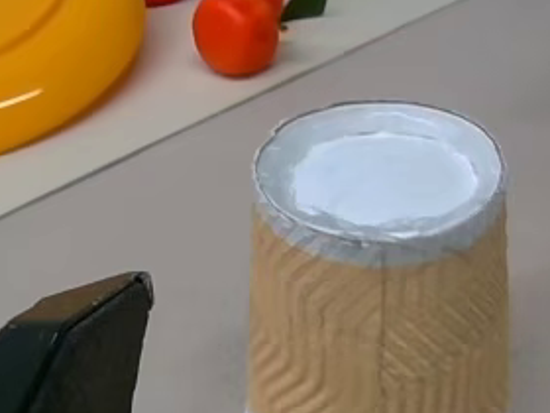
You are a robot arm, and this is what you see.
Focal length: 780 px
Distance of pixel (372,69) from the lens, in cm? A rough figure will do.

38 centimeters

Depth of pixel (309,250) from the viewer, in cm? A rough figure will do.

15 centimeters

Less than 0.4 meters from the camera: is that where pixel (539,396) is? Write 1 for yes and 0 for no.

1

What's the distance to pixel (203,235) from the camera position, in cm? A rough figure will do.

28 centimeters

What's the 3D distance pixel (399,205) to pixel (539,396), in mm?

95 millimeters

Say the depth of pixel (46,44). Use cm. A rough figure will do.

35 centimeters

